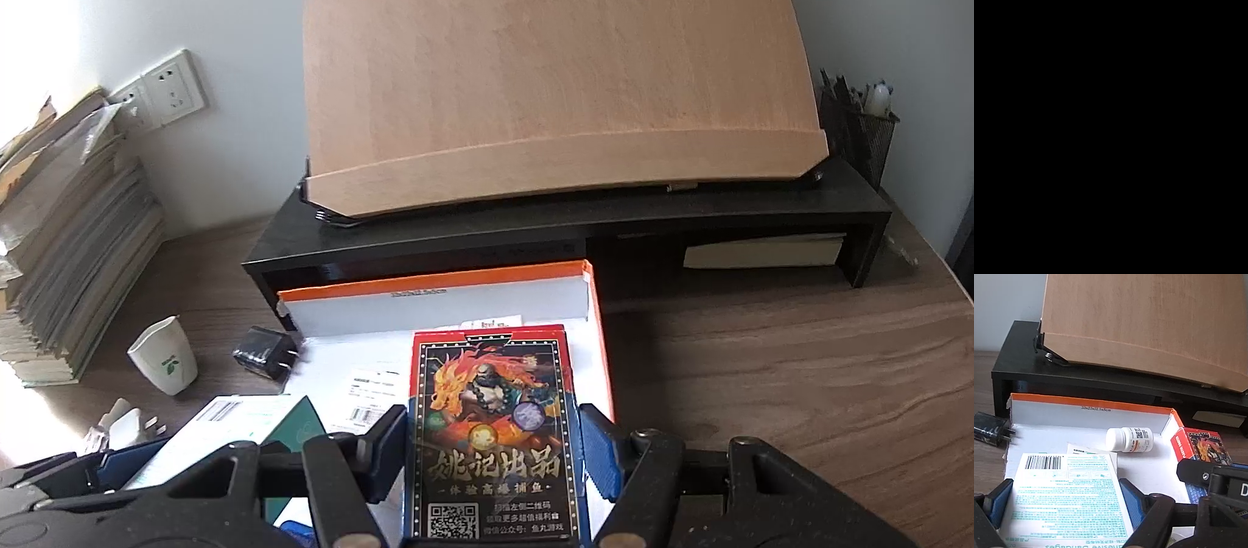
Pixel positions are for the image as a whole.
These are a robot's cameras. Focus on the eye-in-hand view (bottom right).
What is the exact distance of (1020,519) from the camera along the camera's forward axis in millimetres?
101

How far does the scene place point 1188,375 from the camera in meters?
0.337

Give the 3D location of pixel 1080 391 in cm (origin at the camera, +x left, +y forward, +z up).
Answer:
(3.8, 29.1, 2.4)

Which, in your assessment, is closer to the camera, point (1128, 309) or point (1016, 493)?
point (1016, 493)

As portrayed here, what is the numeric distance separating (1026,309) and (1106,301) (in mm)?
184

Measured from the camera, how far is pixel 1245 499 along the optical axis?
9.1 cm

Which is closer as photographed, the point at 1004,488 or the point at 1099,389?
the point at 1004,488

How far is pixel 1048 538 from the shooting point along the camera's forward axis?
0.094m

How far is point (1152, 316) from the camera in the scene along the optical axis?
326 millimetres

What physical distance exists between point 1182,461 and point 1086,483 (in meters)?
0.076

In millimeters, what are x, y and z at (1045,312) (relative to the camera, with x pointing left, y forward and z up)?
(81, 282, 132)

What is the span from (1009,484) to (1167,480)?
21.7cm

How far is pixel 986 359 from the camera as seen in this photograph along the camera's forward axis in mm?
393

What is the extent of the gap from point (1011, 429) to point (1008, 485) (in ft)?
0.569

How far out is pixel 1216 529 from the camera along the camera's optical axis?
69mm

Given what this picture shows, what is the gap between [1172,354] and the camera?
325 millimetres

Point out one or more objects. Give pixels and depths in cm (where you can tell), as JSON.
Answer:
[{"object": "paper slip", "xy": [1086, 450]}, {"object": "black charger", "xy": [988, 429], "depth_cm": 24.6}, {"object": "orange-rimmed white box tray", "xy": [1093, 403], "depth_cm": 29.5}, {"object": "white pill bottle", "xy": [1130, 439], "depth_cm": 28.4}, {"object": "black monitor stand", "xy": [1130, 381], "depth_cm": 30.1}]
